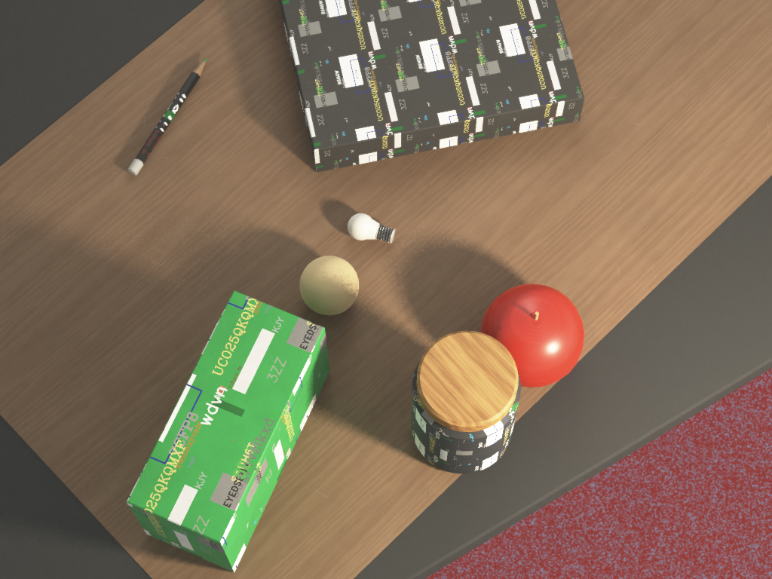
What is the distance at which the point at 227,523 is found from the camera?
1.02 meters

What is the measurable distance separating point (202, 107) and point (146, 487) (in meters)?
0.34

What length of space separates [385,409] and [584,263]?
18.5 cm

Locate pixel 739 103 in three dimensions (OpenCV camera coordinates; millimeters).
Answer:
(272, -143, 1232)

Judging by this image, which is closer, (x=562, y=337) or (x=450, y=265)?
(x=562, y=337)

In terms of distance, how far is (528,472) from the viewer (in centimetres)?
112.6

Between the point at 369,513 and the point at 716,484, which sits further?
the point at 716,484

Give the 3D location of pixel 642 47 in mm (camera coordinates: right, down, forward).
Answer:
(200, -188, 1251)

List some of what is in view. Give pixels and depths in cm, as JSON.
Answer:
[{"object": "jar", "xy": [464, 402], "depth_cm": 102.9}, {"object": "box", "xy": [231, 431], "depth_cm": 104.4}]

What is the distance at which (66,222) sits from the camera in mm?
1200

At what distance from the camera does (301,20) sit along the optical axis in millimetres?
1219

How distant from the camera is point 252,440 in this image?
1.04 meters

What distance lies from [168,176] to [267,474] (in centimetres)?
26.3

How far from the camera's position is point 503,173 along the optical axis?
3.976ft

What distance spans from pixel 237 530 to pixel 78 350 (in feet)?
0.66

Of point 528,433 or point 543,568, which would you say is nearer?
point 528,433

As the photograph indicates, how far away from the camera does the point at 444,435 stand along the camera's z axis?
1044 millimetres

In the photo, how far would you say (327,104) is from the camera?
3.913 feet
